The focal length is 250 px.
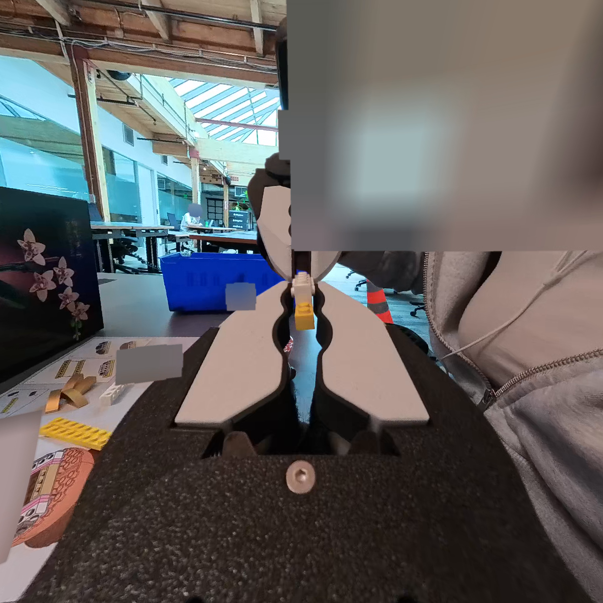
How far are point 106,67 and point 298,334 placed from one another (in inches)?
210.79

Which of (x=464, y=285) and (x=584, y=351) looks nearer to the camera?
(x=584, y=351)

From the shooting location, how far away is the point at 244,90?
15.490 ft

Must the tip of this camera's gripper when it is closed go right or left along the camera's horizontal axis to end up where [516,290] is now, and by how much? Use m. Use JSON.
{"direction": "right", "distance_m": 0.171}

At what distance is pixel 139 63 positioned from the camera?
3.490 meters

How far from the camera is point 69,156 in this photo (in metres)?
4.200

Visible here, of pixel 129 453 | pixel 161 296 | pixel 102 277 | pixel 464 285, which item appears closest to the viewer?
pixel 129 453

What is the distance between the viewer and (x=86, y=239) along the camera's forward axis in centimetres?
35.0

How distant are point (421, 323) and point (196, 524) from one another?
2.736 metres

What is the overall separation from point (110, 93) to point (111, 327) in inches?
245.65

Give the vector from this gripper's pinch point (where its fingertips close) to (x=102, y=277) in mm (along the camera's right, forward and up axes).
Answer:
(-600, 617, 62)

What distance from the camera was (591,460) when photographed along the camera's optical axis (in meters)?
0.132

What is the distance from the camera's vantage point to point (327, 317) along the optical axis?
3.88 inches

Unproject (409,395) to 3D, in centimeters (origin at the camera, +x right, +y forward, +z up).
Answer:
(2.9, 6.9, -2.6)

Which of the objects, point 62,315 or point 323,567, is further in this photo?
point 62,315

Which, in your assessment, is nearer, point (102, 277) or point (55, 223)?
point (55, 223)

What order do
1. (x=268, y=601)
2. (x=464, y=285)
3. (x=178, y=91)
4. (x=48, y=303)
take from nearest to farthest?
1. (x=268, y=601)
2. (x=464, y=285)
3. (x=48, y=303)
4. (x=178, y=91)

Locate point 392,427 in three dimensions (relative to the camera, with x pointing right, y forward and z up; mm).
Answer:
(23, 62, -31)

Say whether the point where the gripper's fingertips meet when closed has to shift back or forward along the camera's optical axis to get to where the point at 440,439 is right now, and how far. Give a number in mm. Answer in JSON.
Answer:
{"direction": "back", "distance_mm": 85}

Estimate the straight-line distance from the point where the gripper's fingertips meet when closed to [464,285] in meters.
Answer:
0.195

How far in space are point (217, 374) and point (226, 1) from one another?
473.0 cm

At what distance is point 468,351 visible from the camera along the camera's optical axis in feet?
0.764

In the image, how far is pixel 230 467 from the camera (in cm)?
5.1

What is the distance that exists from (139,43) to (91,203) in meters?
2.186

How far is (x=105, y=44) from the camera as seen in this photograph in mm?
3326

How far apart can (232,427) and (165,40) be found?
5234 millimetres

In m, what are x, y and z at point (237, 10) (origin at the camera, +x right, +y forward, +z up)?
(-0.789, 3.124, 3.597)
